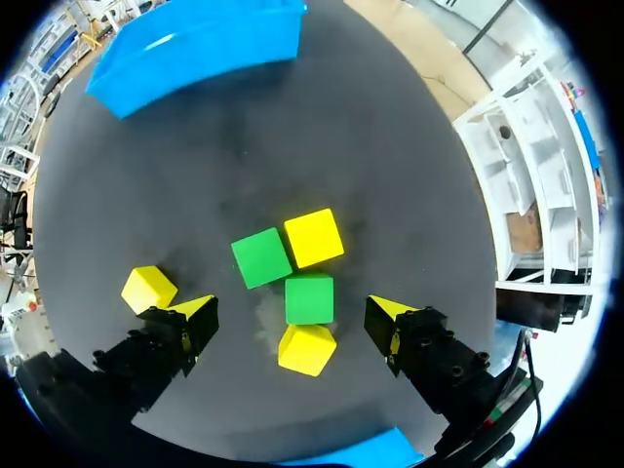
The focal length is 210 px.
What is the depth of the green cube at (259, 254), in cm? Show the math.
Actual span: about 2.8 cm
Edges: (252, 235), (270, 280)
Apparent span = sqrt((270 - 252)^2 + (280 - 235)^2) = 48 px
Depth = focal length * actual span / apparent span = 210 * 2.8 / 48 = 12.2 cm
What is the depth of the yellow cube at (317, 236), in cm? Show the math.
Actual span: about 2.9 cm
Edges: (291, 245), (338, 230)
Apparent span = sqrt((338 - 291)^2 + (245 - 230)^2) = 49 px
Depth = focal length * actual span / apparent span = 210 * 2.9 / 49 = 12.4 cm
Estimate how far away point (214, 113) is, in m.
0.153
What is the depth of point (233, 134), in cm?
15.2
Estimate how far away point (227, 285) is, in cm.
14.0
